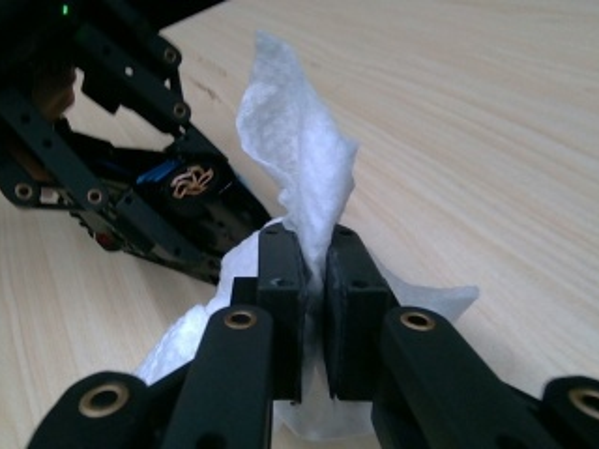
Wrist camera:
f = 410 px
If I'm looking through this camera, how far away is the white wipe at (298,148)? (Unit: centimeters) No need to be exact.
11
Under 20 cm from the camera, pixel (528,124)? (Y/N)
N
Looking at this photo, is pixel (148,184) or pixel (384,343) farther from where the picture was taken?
pixel (148,184)
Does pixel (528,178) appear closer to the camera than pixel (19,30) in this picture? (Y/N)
N
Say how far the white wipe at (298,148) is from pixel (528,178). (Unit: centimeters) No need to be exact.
15
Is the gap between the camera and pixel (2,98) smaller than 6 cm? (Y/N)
N
